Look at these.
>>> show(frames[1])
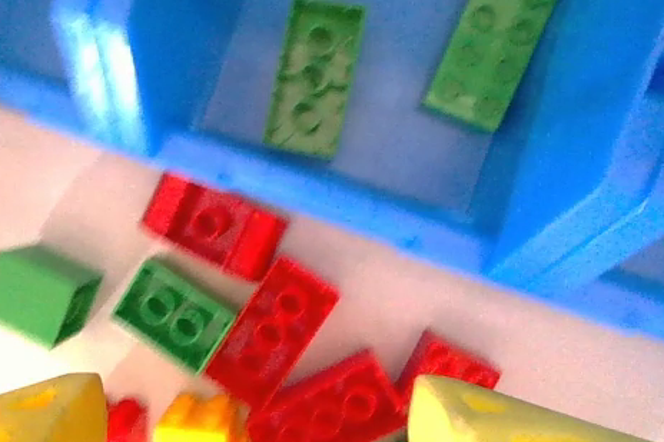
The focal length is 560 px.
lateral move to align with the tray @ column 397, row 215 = 0.050 m right
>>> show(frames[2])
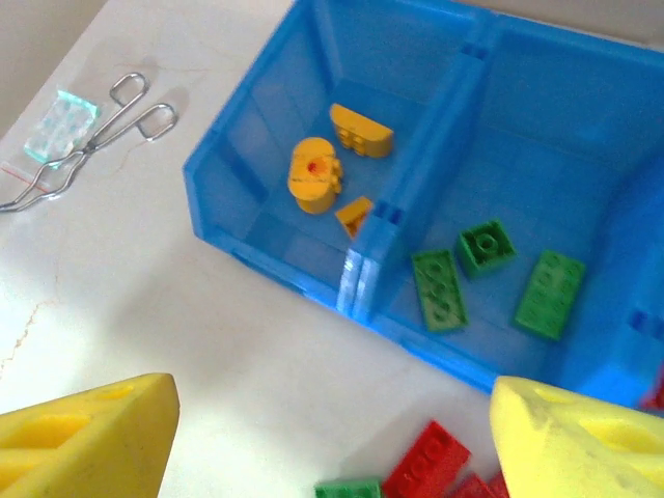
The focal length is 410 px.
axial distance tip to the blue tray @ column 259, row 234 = 0.286 m
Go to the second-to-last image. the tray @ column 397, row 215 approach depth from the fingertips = 0.109 m
